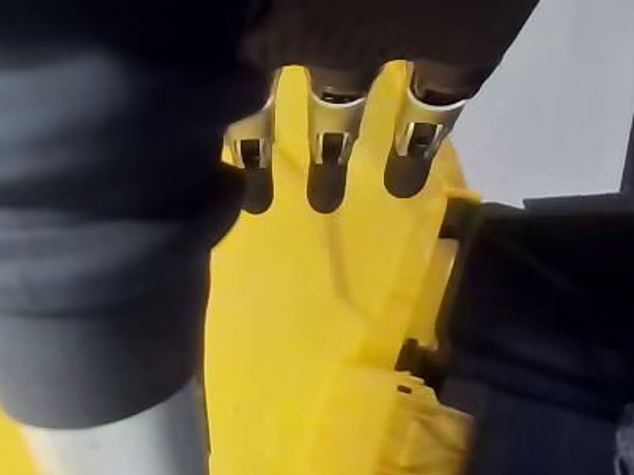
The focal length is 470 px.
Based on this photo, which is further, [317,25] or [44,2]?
[317,25]

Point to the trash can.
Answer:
(532, 417)

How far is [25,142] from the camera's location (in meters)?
0.04

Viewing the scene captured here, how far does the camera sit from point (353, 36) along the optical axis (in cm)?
7.5

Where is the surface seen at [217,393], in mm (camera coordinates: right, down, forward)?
(-55, 88, 258)

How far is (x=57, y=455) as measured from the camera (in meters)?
0.05

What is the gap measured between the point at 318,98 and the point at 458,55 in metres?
0.07

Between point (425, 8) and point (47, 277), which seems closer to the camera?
point (47, 277)

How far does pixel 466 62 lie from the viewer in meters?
0.09

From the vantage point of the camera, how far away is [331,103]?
0.15 metres

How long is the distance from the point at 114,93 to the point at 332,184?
14.3cm

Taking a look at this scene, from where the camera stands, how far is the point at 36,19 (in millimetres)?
41

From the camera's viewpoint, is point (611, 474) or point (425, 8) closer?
point (425, 8)

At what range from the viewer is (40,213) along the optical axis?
47mm

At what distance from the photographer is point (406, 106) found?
0.481ft

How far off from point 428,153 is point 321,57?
3.75 inches

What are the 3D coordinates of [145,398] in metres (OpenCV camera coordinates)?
(-0.022, 0.020, 0.057)
